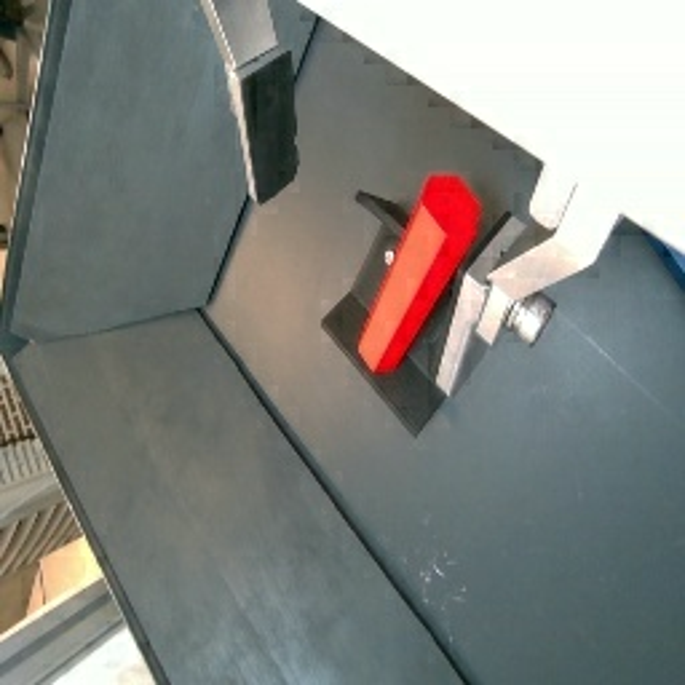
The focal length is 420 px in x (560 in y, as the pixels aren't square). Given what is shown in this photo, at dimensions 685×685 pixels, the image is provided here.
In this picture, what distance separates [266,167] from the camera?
6.22 inches

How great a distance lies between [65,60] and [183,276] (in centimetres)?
19.6

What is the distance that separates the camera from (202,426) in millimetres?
477

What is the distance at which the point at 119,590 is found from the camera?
0.423 m

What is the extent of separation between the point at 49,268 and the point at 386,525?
0.444 m

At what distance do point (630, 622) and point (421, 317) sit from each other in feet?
0.793

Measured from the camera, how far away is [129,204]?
465 mm

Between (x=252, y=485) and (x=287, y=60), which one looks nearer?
(x=287, y=60)

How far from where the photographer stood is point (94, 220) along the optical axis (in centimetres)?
46.9

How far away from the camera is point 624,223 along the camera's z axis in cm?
30.2

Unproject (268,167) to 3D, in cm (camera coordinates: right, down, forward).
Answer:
(-2.5, -5.0, 15.9)

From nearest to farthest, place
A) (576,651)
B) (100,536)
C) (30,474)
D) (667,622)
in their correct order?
1. (667,622)
2. (576,651)
3. (100,536)
4. (30,474)

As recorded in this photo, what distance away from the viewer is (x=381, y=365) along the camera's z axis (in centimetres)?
36.6

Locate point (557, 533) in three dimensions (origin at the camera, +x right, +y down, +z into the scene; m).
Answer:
(0.185, 0.119, 0.343)

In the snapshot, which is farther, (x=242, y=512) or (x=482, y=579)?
(x=242, y=512)

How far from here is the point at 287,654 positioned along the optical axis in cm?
39.5

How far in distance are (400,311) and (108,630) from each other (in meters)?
0.422

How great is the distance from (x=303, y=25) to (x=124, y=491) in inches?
16.15

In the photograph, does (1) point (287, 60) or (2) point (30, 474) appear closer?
(1) point (287, 60)

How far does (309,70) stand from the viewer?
42.6 centimetres

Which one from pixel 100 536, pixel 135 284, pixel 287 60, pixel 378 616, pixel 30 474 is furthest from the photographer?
pixel 30 474

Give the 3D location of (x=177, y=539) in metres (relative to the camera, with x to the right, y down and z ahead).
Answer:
(-0.164, 0.154, 0.433)

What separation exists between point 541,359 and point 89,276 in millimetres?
493
